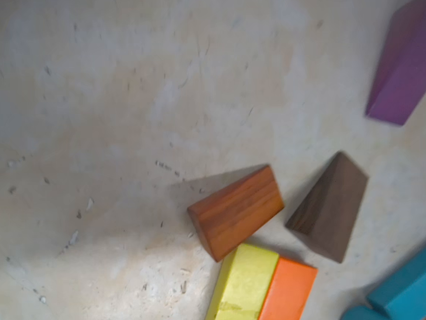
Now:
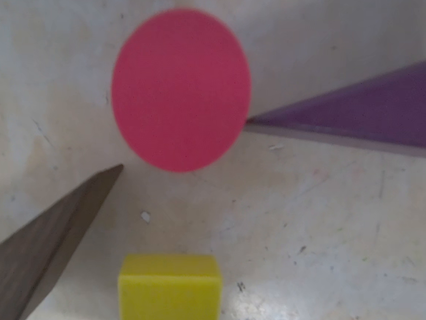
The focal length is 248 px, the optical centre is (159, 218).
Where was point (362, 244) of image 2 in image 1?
[107, 7]
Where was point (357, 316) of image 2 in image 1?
[131, 64]
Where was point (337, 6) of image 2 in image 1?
out of view
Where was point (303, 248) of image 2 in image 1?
[72, 21]
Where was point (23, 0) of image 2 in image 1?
out of view
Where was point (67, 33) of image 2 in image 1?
out of view
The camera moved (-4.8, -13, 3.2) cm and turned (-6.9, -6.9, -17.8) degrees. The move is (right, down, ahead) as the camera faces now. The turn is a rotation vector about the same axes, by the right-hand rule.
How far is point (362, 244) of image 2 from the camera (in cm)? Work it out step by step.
Same point in image 1: (107, 7)
Lens distortion: small, but non-square pixels can throw off triangulation
Depth by eye ≈ 8.7 cm
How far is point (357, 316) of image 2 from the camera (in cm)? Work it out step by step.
Same point in image 1: (131, 64)
Lens distortion: small, but non-square pixels can throw off triangulation
Depth by eye ≈ 9.5 cm
